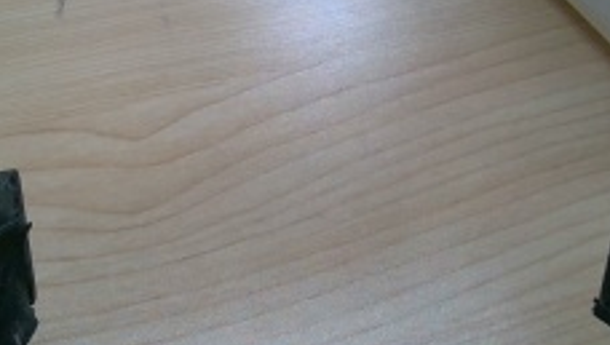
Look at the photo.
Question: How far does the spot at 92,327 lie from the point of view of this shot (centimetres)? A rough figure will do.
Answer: 12

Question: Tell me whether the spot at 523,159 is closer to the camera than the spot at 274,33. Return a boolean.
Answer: true

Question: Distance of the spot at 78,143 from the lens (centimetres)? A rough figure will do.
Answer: 15

